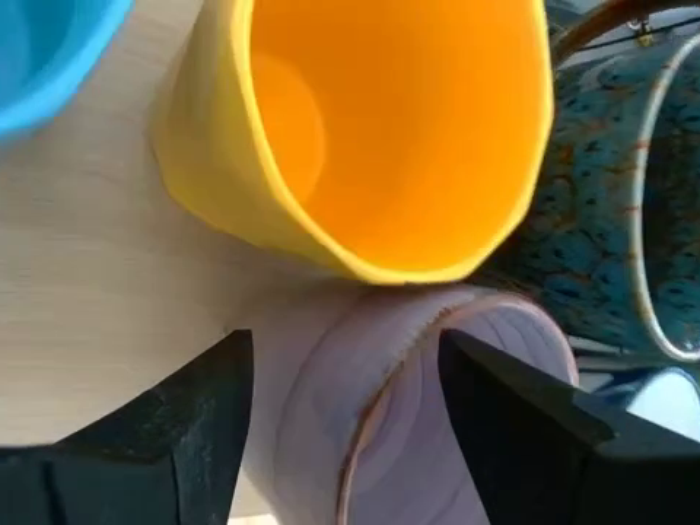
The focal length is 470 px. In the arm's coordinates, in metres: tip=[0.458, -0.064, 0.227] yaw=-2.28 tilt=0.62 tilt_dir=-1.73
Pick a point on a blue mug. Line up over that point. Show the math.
Blue mug: pixel (633, 253)
Where the gripper would land: (353, 343)
Error right in the picture ≈ 0.072 m
Error up in the picture ≈ 0.021 m
Picture right, in the arm's axes = (cos(yaw), sin(yaw)) = (cos(-2.28), sin(-2.28)) = (-0.651, -0.759)
Picture up, in the arm's axes = (-sin(yaw), cos(yaw)) = (0.759, -0.651)
Move = error right · picture right + error up · picture up = 0.072 · (-0.651, -0.759) + 0.021 · (0.759, -0.651) = (-0.031, -0.068) m
Goal = tip + move = (0.458, -0.064) + (-0.031, -0.068) = (0.427, -0.132) m
Length of the move = √((-0.031)² + (-0.068)²) = 0.075 m
Already lined up (within 0.02 m)? 0.075 ≥ 0.02, so no
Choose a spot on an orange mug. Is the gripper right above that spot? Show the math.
Orange mug: pixel (350, 118)
Where the gripper would land: (353, 343)
Error right in the picture ≈ 0.039 m
Error up in the picture ≈ 0.069 m
Picture right, in the arm's axes = (cos(yaw), sin(yaw)) = (cos(-2.28), sin(-2.28)) = (-0.651, -0.759)
Picture up, in the arm's axes = (-sin(yaw), cos(yaw)) = (0.759, -0.651)
Move = error right · picture right + error up · picture up = 0.039 · (-0.651, -0.759) + 0.069 · (0.759, -0.651) = (0.027, -0.075) m
Goal = tip + move = (0.458, -0.064) + (0.027, -0.075) = (0.485, -0.139) m
Length of the move = √(0.027² + (-0.075)²) = 0.080 m
Lined up (within 0.02 m)? 0.080 ≥ 0.02, so no
